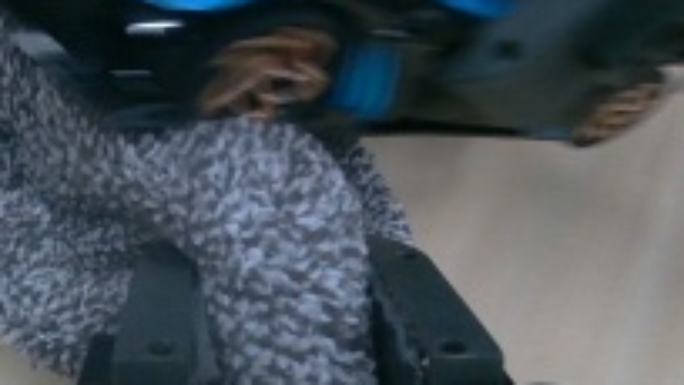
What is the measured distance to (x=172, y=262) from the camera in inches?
3.48

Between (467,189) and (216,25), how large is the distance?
119 mm

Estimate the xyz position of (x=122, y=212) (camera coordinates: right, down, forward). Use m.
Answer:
(-0.029, 0.002, 0.092)

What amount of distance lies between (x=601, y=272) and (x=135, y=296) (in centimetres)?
14.5

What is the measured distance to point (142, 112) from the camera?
0.09 metres

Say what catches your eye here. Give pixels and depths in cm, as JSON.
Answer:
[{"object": "grey cloth", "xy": [51, 202], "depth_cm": 9.4}]

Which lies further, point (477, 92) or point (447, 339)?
point (477, 92)

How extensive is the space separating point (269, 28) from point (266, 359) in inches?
1.68

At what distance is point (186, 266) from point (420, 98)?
0.05m

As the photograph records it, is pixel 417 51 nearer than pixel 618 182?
Yes

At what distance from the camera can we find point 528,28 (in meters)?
0.11

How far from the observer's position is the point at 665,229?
0.21m

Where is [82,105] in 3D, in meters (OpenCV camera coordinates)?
(-0.034, -0.012, 0.093)

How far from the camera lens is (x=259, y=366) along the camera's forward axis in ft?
0.26

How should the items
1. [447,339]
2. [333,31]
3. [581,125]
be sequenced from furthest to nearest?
[581,125]
[333,31]
[447,339]

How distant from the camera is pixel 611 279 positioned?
0.20 metres

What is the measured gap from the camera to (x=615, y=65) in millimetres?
112

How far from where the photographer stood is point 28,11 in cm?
8.4
